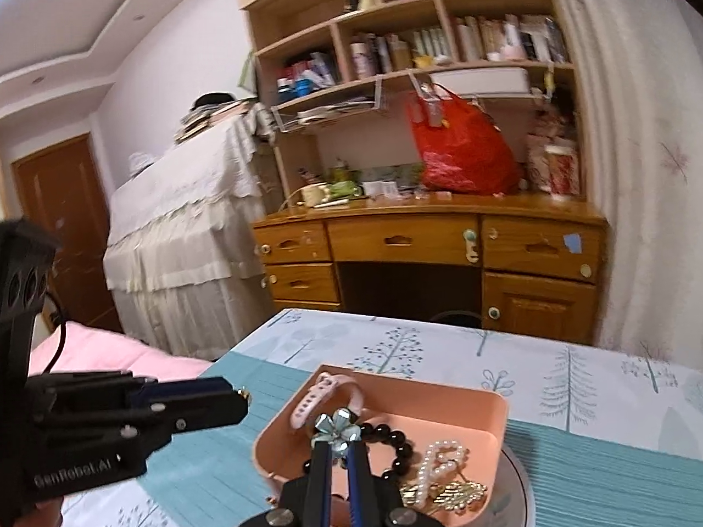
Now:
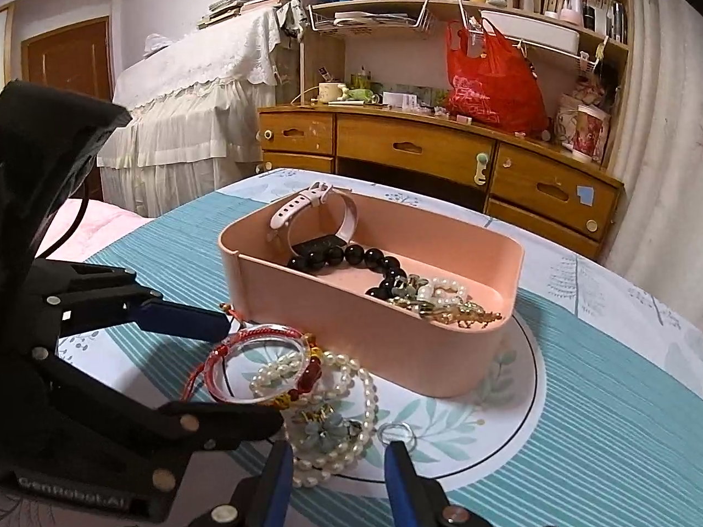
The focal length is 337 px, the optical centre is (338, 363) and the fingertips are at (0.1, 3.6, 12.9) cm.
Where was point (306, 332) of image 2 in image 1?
[339, 525]
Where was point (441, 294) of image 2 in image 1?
[443, 458]
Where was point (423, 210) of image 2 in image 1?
[419, 382]
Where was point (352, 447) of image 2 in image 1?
out of view
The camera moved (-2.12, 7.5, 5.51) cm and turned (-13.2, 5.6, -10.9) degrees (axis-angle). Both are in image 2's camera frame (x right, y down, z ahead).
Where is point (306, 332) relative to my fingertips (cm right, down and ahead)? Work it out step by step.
Match in image 1: (339, 525)
Lens distortion: too large to triangulate
Depth by eye ≈ 18.5 cm
Right of the camera = (x - centre x) · depth / focal length = (306 - 338) · 18.5 / 337 = -1.8 cm
Down from the camera = (y - centre y) · depth / focal length = (332 - 363) · 18.5 / 337 = -1.7 cm
Offset = (right, down, depth) - fingertips = (-1.8, -1.7, 18.5) - (0.1, 3.6, 12.9) = (-1.9, -5.3, 5.6) cm
Is that point where the fingertips would close? no
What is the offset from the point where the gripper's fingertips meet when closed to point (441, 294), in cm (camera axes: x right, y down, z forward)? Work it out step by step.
Match in image 1: (443, 458)
Lens distortion: too large to triangulate
Depth by eye ≈ 21.9 cm
Right of the camera ≈ 7.1 cm
Down from the camera ≈ -4.7 cm
Offset = (right, down, depth) - fingertips = (7.1, -4.7, 21.9) - (0.1, 3.6, 12.9) = (7.0, -8.3, 9.0) cm
Is that point where the fingertips would close? no
